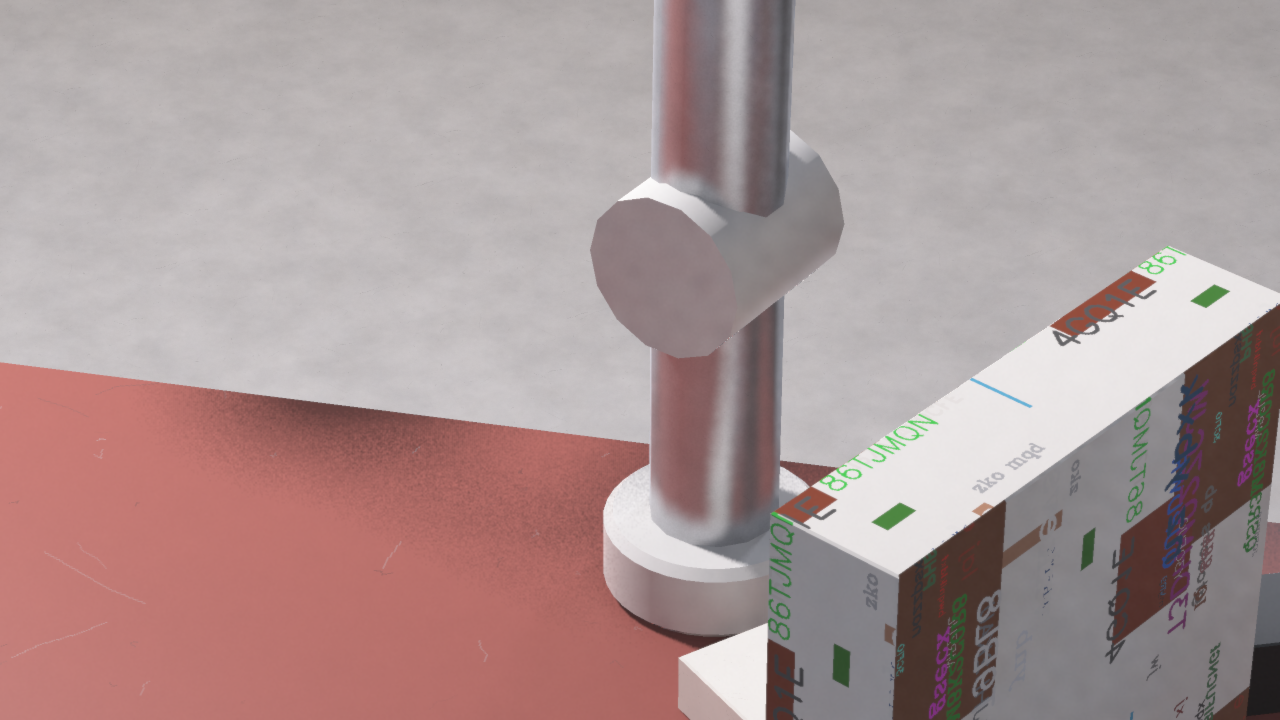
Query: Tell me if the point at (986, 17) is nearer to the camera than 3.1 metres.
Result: No.
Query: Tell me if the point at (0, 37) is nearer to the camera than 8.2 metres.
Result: Yes.
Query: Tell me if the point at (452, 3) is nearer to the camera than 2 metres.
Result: No.
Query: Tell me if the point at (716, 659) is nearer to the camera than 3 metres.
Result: Yes.
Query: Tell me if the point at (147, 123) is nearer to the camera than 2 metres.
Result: No.
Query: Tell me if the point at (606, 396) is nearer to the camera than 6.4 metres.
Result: Yes.
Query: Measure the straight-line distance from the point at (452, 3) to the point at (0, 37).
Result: 0.46 metres.
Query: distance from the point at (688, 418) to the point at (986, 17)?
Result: 2.51 metres.
